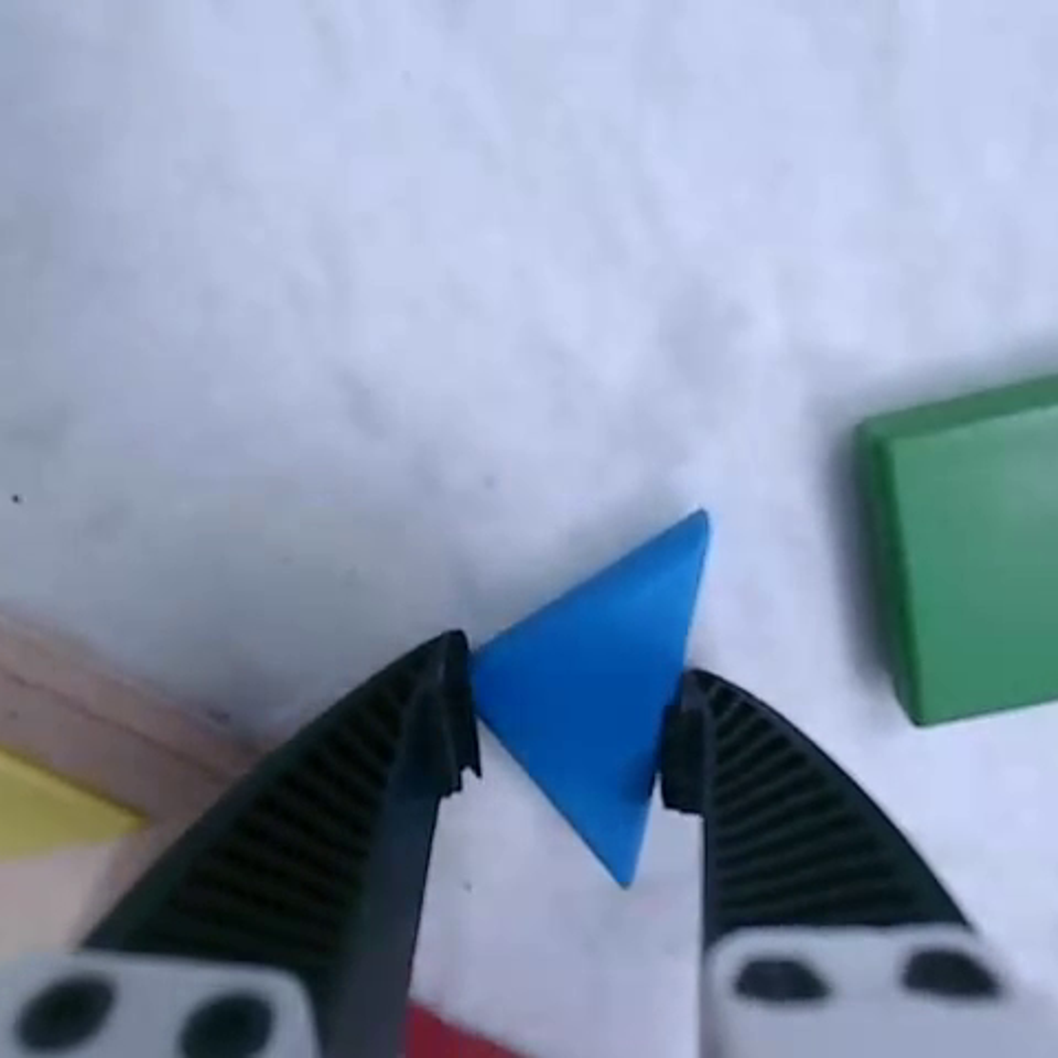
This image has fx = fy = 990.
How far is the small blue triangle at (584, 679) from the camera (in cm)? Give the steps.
Real span ≈ 2.3 cm
Edge pixels: (477, 654), (670, 699)
Apparent span = sqrt((670 - 477)^2 + (699 - 654)^2) = 198 px
Distance = focal length * real span / apparent span = 990 * 2.3 / 198 = 11.5 cm
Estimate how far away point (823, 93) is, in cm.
9.4
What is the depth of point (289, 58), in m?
0.093
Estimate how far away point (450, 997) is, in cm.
14.1
